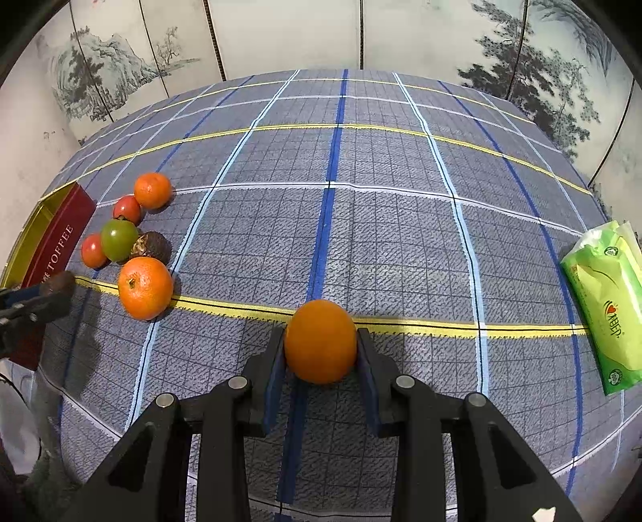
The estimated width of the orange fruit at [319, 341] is 3.1 cm.
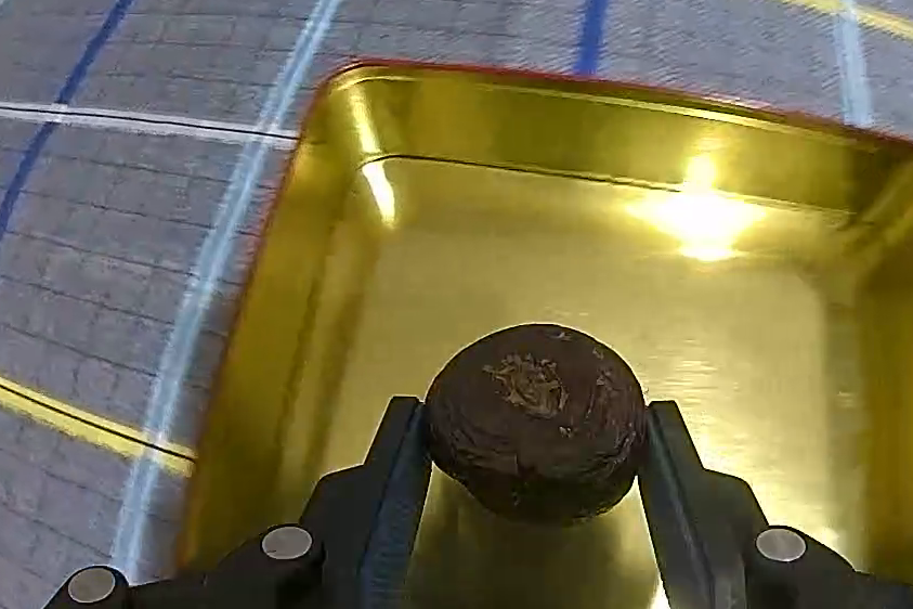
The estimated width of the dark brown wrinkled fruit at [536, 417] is 3.7 cm.
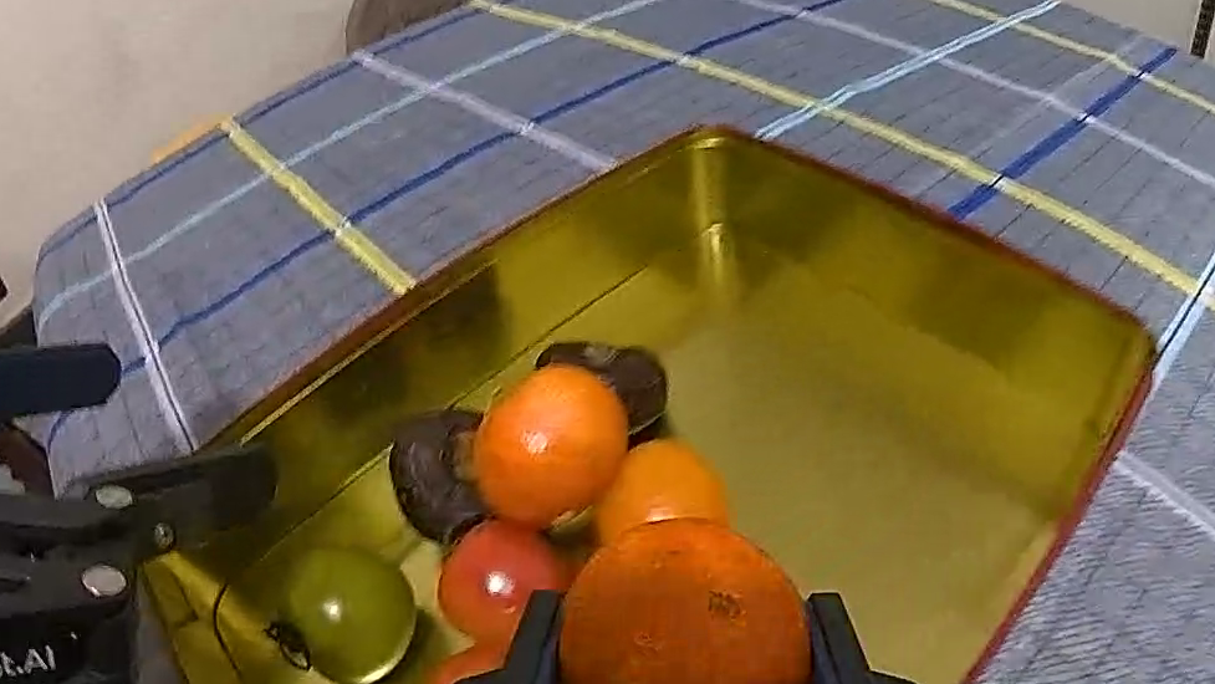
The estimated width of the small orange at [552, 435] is 4.0 cm.
